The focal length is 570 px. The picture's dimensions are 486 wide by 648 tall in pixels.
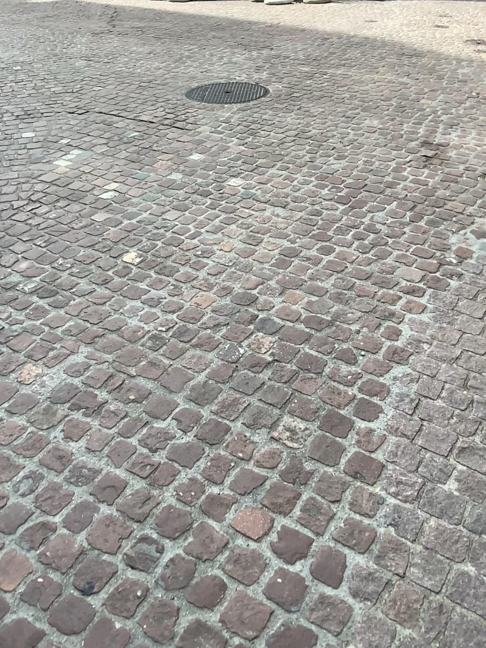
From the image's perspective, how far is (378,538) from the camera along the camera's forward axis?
149 cm

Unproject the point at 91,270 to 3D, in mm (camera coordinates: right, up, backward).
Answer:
(-694, 244, -2612)

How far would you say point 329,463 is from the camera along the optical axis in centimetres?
169

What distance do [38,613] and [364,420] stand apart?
1.06 metres

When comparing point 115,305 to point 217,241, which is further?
point 217,241

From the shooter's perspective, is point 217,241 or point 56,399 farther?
point 217,241

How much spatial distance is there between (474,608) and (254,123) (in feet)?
12.1

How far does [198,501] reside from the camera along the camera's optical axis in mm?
1591

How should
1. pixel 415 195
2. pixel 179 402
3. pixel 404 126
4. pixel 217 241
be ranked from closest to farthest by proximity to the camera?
pixel 179 402
pixel 217 241
pixel 415 195
pixel 404 126

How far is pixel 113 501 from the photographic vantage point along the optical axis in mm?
1598

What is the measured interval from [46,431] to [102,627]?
2.24 ft

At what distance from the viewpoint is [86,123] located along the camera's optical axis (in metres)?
4.43

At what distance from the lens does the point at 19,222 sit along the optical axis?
9.98 feet

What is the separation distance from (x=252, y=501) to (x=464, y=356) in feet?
3.22

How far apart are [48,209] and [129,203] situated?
0.44 meters

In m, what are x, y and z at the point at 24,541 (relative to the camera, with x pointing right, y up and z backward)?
(-0.57, -0.57, -1.51)

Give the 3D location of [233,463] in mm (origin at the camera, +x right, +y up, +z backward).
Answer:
(-28, -413, -1692)

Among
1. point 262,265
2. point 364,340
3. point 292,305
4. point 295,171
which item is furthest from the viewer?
point 295,171

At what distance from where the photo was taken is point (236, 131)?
4155mm

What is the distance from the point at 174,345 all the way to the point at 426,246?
1.34 m

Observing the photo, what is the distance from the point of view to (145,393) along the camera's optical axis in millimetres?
1948

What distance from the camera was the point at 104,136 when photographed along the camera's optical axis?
13.6 ft

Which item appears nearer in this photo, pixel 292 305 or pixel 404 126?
pixel 292 305
